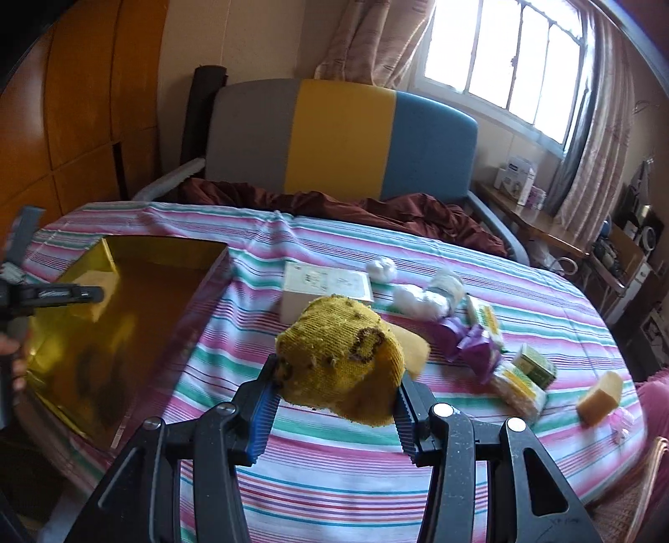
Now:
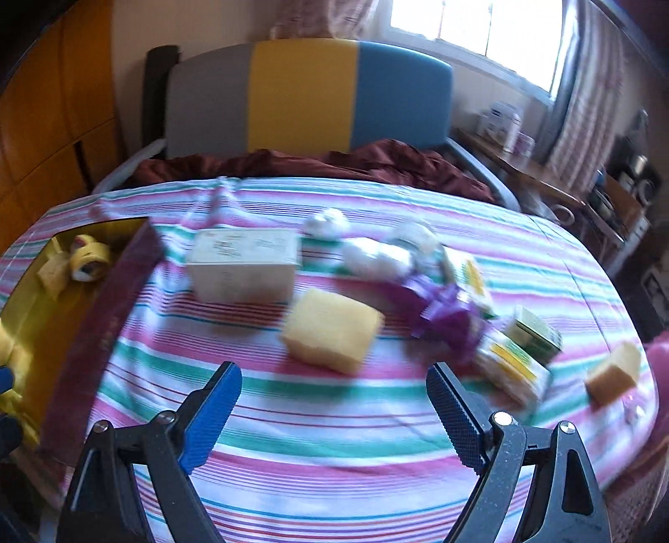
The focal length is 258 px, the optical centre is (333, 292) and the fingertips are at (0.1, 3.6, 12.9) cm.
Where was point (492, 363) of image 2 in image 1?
[505, 384]
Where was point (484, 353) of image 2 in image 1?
[499, 376]
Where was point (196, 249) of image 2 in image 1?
[287, 278]
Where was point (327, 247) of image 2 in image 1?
[380, 289]
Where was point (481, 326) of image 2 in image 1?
[497, 356]
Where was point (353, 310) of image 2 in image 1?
[413, 339]
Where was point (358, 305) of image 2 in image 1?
[414, 336]
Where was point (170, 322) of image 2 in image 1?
[251, 336]
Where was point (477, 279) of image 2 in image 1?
[493, 321]
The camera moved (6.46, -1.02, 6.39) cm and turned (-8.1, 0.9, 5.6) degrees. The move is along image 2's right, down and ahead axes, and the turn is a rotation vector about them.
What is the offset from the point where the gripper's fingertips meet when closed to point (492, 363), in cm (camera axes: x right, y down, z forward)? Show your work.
Match in image 1: (505, 384)
Lens distortion: too large to triangulate
Depth by eye ≈ 18.9 cm
Right of the camera ≈ 14.1 cm
Down from the camera ≈ 6.3 cm
Offset = (right, down, depth) - fingertips = (14.1, 6.3, 18.9) - (0.1, 3.6, 12.9) = (14.0, 2.7, 6.0) cm
Between the fingers? no
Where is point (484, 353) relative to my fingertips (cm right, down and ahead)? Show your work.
Match in image 1: (499, 376)
Lens distortion: too large to triangulate
Depth by eye ≈ 19.5 cm
Right of the camera ≈ 13.4 cm
Down from the camera ≈ 5.4 cm
Offset = (right, down, depth) - fingertips = (13.4, 5.4, 19.5) - (0.1, 3.6, 12.9) = (13.3, 1.8, 6.6) cm
Between the fingers? no
